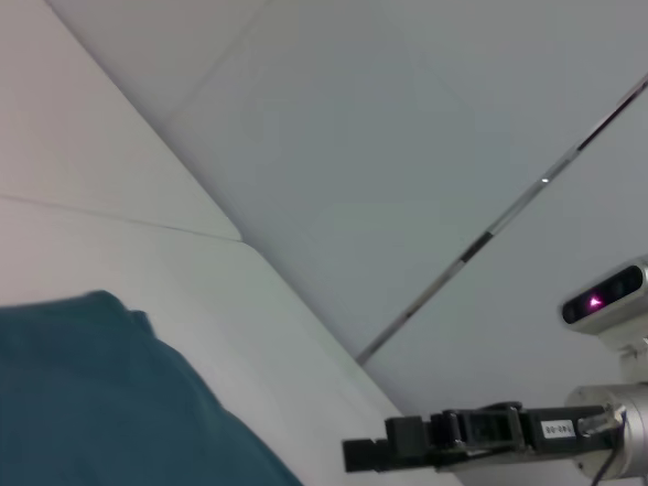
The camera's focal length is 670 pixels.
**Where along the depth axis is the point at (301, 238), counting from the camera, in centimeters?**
Looks like 79.0 cm.

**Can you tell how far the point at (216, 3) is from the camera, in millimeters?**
Around 844 mm.

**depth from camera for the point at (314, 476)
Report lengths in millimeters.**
The depth is 469 mm.

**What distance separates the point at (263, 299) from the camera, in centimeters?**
67.3 cm from the camera.

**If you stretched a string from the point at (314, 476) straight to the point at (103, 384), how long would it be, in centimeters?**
18.8 cm or so.

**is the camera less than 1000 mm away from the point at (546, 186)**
Yes

